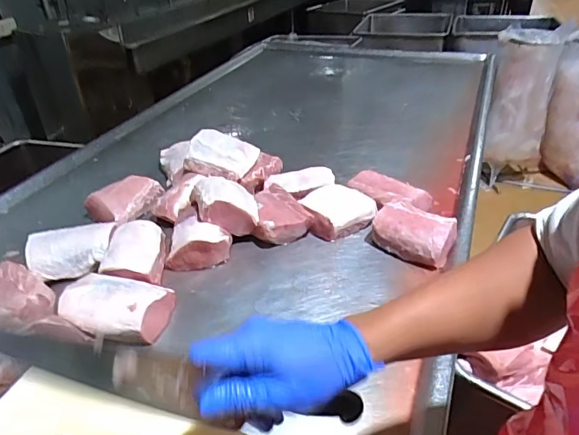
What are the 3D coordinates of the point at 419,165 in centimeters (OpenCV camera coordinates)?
(36.4, -14.7, 123.1)

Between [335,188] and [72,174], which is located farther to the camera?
[72,174]

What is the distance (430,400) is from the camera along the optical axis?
618 millimetres

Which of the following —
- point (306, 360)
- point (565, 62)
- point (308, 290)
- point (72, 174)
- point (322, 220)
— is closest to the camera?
point (306, 360)

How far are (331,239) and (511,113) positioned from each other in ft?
6.630

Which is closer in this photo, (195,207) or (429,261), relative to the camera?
(429,261)

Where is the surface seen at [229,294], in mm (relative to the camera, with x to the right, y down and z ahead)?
(-117, 150, 852)

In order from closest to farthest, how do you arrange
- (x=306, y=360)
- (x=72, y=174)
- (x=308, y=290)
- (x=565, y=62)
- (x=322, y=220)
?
(x=306, y=360), (x=308, y=290), (x=322, y=220), (x=72, y=174), (x=565, y=62)

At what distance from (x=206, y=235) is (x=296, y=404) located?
1.937 feet

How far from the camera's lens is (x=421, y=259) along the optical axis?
2.843ft

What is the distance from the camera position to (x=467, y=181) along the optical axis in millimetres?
1138

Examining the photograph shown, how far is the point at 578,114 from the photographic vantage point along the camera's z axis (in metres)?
2.456

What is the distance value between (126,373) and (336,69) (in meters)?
2.272

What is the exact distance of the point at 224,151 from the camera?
1111 mm

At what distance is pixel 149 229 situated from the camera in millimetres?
957

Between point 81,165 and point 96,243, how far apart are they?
61.5 cm

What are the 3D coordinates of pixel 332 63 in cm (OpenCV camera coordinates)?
(21.9, -78.3, 223.5)

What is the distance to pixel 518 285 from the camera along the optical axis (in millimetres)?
375

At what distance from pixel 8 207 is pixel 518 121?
2521 millimetres

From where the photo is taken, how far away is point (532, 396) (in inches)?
36.12

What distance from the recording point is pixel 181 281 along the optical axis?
34.48 inches

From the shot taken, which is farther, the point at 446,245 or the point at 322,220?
the point at 322,220

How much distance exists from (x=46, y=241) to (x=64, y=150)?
1301 mm
